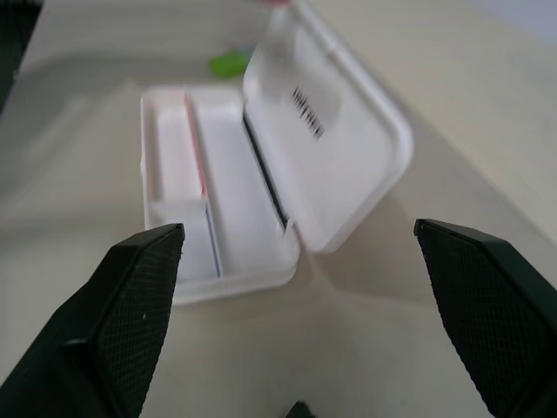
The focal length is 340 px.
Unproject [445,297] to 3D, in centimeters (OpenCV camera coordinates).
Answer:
(4.3, 2.2, 8.6)

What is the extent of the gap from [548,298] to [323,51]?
0.191m

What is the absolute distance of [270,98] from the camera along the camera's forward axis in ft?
0.875

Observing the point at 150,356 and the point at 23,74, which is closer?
the point at 150,356

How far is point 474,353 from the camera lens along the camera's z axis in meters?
0.073

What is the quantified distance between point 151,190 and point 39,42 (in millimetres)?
275

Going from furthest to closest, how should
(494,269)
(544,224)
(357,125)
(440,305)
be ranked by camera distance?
(544,224) → (357,125) → (440,305) → (494,269)

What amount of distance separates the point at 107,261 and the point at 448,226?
0.082 metres

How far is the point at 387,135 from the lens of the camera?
0.518ft

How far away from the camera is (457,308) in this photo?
0.080m

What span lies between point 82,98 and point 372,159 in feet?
0.875

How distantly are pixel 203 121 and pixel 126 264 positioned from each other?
243mm

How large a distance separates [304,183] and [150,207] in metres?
0.096

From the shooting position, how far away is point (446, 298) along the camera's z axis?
0.085 m

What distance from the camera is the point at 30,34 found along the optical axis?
37.9 centimetres

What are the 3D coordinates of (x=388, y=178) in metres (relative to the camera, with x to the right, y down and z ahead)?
(0.052, -0.014, 0.155)

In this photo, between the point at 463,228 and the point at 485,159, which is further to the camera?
the point at 485,159

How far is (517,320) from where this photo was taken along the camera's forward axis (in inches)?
2.42

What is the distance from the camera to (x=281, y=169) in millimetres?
235

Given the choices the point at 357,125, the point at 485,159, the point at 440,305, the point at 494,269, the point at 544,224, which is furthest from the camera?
the point at 485,159

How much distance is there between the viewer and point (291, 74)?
0.801ft

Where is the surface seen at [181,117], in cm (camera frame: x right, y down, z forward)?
(-7.9, -8.0, 29.5)

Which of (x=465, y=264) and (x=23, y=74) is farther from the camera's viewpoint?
(x=23, y=74)
